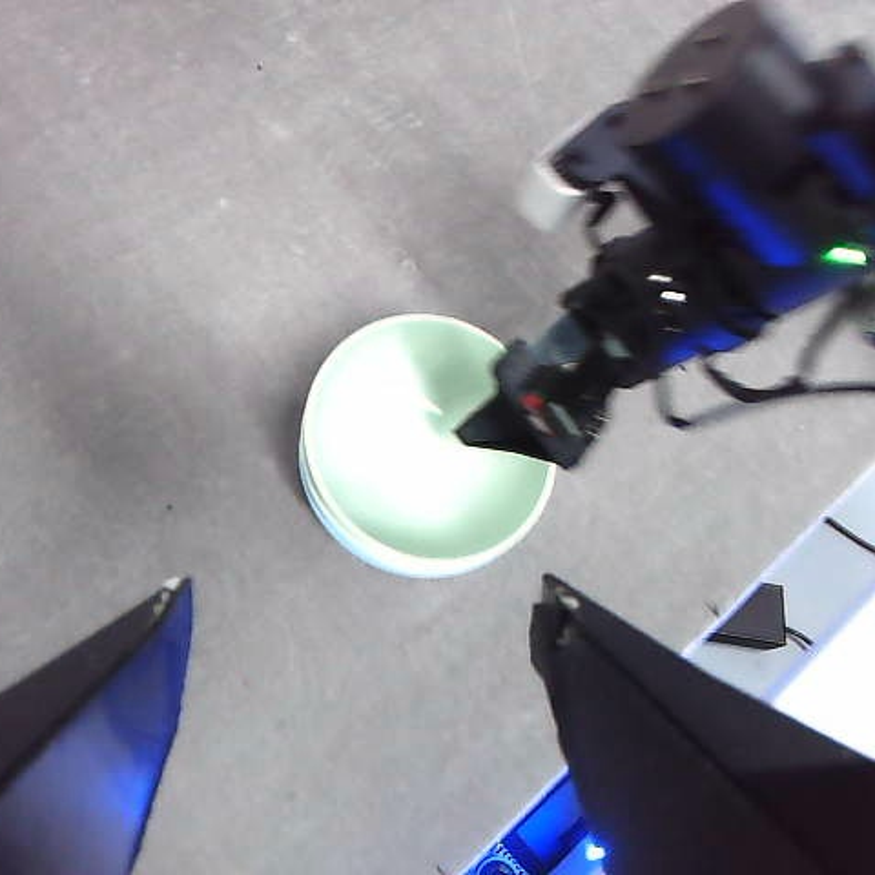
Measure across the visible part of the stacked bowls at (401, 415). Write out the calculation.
Real size ~ 15.4 cm
Edge pixels: (363, 326), (469, 570)
Size in the image = sqrt((469 - 363)**2 + (570 - 326)**2) = 266 px
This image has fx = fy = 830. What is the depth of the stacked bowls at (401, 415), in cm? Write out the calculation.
Depth = focal length * real size / size in the image = 830 * 15.4 / 266 = 48.1 cm
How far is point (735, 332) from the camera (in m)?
0.316
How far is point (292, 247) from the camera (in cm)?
56.8
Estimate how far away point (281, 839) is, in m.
0.431
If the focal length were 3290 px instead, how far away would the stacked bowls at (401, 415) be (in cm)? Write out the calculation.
Depth = focal length * real size / size in the image = 3290 * 15.4 / 266 = 190.5 cm
